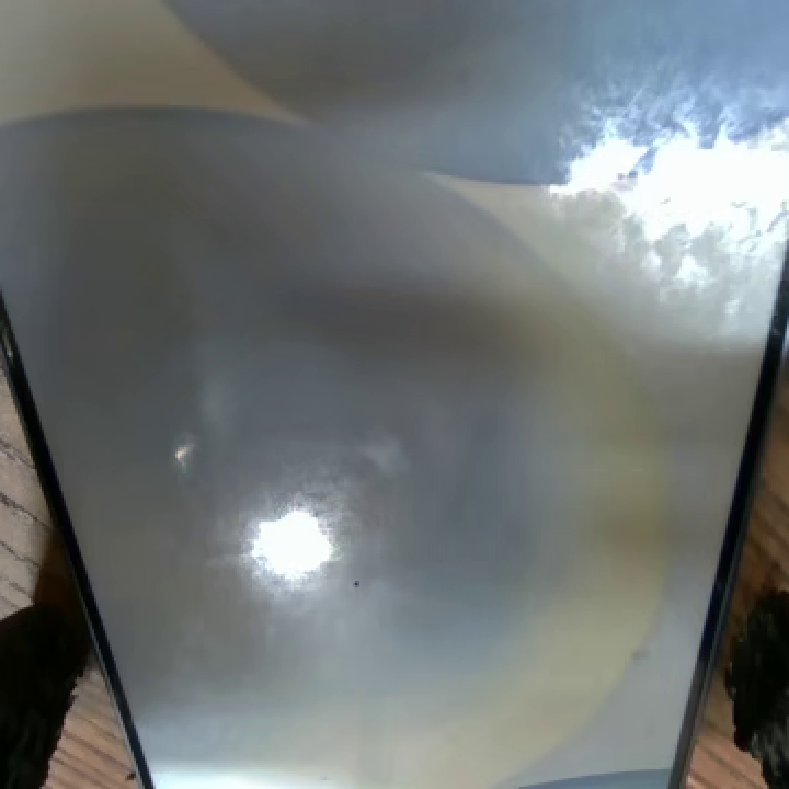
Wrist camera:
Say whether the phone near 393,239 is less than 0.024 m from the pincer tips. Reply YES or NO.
NO

